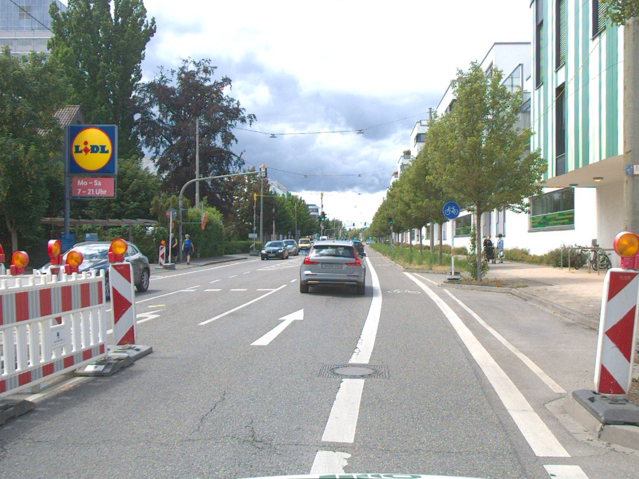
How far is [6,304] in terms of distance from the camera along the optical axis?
570cm

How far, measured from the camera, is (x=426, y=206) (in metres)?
32.1

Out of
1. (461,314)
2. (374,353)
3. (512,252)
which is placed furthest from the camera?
(512,252)

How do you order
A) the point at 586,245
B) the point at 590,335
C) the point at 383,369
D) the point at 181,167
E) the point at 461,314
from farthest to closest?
the point at 181,167, the point at 586,245, the point at 461,314, the point at 590,335, the point at 383,369

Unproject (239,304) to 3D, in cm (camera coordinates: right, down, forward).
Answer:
(-184, 143, 1481)

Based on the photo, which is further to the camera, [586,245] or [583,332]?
[586,245]

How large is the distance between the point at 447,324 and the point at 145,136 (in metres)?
60.3

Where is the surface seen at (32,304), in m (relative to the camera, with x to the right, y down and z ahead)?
(-2.66, 0.58, 6.05)

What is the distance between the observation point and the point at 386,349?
8.82 m

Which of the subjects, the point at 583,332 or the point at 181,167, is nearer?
the point at 583,332

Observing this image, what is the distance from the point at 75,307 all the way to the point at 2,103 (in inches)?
1123

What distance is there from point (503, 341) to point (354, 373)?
11.5 ft

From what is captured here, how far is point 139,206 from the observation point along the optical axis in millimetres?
43230

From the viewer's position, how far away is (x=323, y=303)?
14940mm

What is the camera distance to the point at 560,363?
7836mm

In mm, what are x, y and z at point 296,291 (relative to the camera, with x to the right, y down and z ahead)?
(-648, 1428, 18567)

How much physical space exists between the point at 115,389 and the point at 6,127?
28626mm

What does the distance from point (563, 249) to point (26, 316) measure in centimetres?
2765

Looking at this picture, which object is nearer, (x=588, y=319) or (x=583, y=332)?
(x=583, y=332)

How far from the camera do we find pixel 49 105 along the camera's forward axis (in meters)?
34.8

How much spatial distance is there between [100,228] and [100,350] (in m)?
34.7

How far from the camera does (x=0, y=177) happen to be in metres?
29.9

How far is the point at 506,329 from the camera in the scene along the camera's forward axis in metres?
10.9
